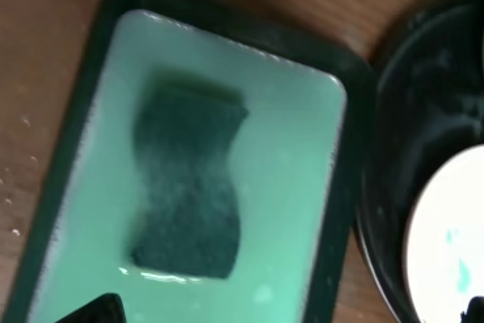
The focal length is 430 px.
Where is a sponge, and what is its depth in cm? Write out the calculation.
Position in the image: (190, 121)
Edge pixels: (181, 274), (192, 89)
Span in pixels = √((192 - 181)² + (274 - 89)²) = 185 px
Real span ≈ 12.3 cm
Distance from the camera = focal length · real span / span in pixels = 430 · 12.3 / 185 = 28.6 cm
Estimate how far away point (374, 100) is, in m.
0.333
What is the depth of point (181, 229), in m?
0.282
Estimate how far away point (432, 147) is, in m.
0.357
